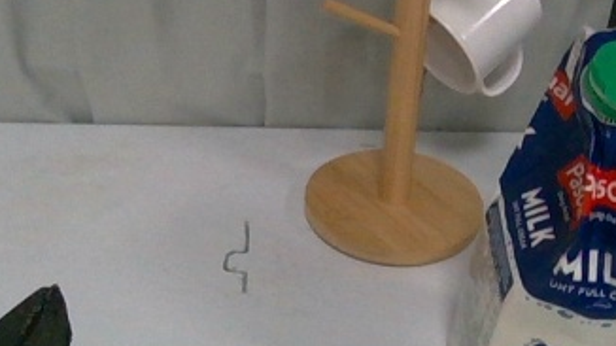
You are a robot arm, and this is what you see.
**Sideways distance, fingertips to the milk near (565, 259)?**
It's 3.9in right.

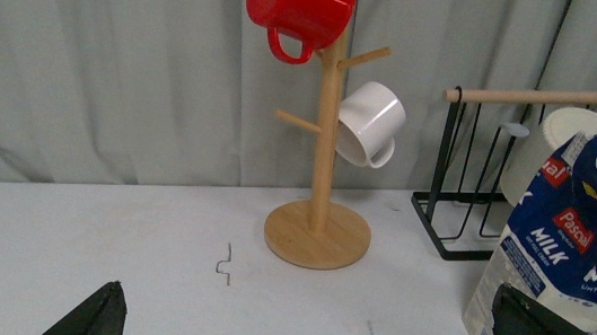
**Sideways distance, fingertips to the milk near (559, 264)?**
It's 8.0in right.

